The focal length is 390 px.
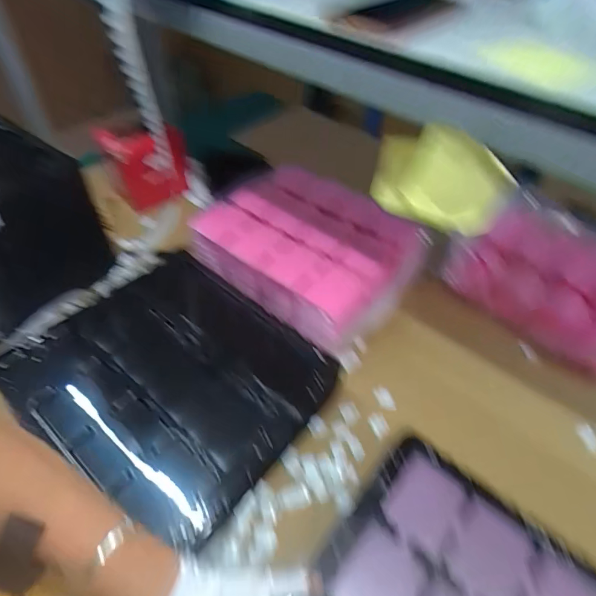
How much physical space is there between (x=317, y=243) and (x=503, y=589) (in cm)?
51.9

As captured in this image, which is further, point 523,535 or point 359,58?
point 523,535

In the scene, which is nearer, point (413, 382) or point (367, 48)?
point (367, 48)

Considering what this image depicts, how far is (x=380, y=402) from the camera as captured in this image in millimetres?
629

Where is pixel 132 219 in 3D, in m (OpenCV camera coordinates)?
(-0.378, -0.181, 0.893)

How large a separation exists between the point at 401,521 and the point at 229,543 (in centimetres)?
21.1

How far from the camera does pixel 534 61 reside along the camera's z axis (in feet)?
1.08

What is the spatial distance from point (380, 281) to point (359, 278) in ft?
0.13

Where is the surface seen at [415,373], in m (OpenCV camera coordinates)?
(0.194, 0.124, 0.644)

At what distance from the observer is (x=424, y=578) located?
41.4 cm

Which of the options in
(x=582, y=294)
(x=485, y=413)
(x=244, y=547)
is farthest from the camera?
(x=582, y=294)

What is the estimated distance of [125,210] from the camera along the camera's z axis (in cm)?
90.1

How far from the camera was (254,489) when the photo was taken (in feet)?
1.76

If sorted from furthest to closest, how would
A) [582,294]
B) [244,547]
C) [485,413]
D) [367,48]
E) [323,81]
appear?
[582,294]
[485,413]
[244,547]
[323,81]
[367,48]

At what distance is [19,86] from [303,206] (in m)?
0.61

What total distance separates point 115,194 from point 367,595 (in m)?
0.88

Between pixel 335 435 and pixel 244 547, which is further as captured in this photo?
pixel 335 435

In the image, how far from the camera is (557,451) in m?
0.56

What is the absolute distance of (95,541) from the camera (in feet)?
1.04

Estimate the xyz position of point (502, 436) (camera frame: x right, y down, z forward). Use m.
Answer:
(0.306, 0.206, 0.583)

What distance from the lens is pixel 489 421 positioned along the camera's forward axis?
595 millimetres

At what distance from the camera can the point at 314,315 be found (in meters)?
0.62

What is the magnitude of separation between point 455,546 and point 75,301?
708 mm
